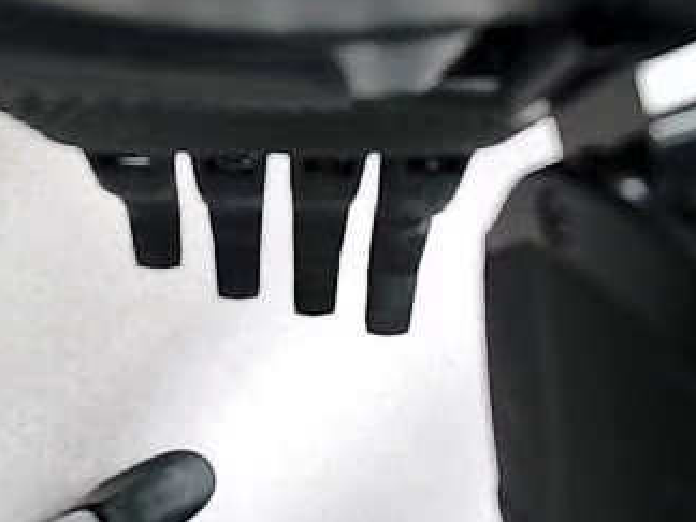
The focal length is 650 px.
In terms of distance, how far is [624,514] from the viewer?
70 millimetres

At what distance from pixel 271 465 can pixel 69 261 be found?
0.25 m

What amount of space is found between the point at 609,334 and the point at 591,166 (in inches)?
0.67

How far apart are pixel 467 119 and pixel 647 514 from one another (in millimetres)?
47

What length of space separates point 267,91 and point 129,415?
0.51 metres

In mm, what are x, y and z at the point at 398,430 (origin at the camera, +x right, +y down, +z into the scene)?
(47, 155, 589)

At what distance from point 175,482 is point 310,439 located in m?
0.13

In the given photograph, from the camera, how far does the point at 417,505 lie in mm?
575

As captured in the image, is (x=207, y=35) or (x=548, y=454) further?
(x=548, y=454)

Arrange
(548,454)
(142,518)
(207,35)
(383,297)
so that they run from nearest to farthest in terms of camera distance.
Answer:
(207,35) → (548,454) → (383,297) → (142,518)

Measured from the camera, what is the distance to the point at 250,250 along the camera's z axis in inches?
6.37

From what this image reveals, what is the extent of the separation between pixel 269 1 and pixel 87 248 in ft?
1.76

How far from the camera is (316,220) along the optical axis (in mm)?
152

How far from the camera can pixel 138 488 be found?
18.84 inches

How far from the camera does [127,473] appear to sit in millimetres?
493

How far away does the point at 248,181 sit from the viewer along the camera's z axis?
5.23 inches

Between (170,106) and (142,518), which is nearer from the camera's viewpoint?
(170,106)

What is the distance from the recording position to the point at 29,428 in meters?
0.50

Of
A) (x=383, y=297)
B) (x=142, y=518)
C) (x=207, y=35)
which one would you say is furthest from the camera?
(x=142, y=518)

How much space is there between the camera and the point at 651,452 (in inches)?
2.57

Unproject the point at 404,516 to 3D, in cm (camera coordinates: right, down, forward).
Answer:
(5.3, 23.0, 57.0)

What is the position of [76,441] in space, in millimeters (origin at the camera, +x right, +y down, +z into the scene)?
(-225, 148, 504)

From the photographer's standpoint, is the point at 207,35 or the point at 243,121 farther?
the point at 243,121
